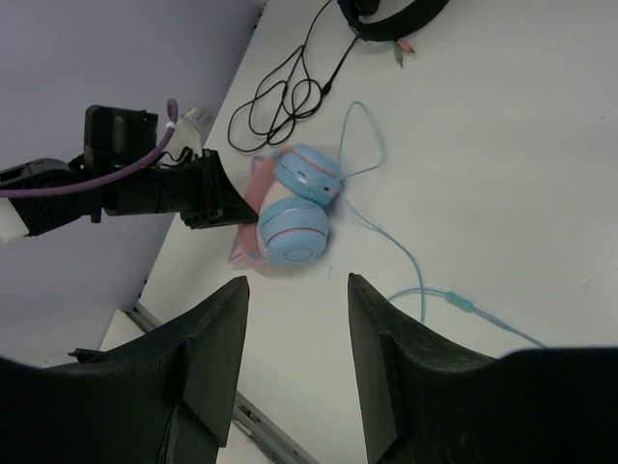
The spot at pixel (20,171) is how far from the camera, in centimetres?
Maybe 37.9 cm.
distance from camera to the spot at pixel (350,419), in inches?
14.5 in or so.
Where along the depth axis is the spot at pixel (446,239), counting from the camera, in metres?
Close to 0.365 m.
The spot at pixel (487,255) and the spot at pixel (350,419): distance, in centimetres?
20.1 cm
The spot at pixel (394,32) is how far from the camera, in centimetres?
Around 48.5 cm.
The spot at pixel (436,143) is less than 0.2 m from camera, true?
No.
